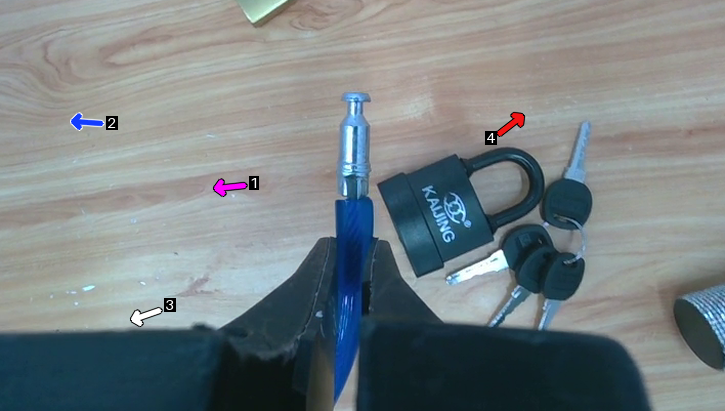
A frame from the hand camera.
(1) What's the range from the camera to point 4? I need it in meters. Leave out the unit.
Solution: 0.257
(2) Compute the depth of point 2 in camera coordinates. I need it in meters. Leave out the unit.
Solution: 0.286
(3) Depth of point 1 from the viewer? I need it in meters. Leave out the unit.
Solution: 0.276
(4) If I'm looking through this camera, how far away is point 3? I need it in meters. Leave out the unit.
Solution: 0.283
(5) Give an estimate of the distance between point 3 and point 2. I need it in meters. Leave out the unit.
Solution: 0.135
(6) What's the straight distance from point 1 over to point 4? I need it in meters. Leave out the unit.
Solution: 0.191
